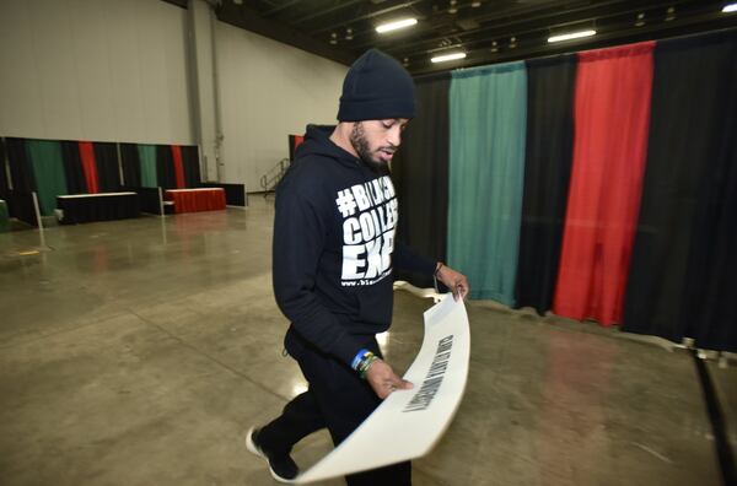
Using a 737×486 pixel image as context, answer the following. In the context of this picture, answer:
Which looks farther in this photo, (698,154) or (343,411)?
(698,154)

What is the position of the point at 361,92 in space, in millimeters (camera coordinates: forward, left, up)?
(903, 17, 378)

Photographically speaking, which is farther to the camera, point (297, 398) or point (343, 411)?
point (297, 398)

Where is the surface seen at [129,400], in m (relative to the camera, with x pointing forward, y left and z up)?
(1.91, 1.27, -0.84)

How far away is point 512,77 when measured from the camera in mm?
2877

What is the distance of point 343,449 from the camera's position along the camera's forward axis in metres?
0.65

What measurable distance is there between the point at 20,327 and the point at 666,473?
4057mm

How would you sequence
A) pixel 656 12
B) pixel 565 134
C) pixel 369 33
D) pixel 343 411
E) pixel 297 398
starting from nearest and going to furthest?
1. pixel 343 411
2. pixel 297 398
3. pixel 565 134
4. pixel 656 12
5. pixel 369 33

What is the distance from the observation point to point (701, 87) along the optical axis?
2.25 m

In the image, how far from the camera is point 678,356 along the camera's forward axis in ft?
7.71

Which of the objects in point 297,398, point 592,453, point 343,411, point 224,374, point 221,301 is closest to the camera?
point 343,411

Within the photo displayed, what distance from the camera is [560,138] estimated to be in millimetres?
2754

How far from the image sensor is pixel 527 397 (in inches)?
76.7

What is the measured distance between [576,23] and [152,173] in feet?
42.5

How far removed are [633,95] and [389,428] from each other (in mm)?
2844

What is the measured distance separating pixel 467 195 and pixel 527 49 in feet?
39.1

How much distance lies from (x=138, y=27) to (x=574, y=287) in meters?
11.8

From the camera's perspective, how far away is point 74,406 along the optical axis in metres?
1.85

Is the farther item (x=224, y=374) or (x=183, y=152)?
(x=183, y=152)

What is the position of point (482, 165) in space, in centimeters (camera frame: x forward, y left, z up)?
(312, -98, 68)

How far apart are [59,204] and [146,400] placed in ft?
23.3

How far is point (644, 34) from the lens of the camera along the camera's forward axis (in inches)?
425

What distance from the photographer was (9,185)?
7.42m
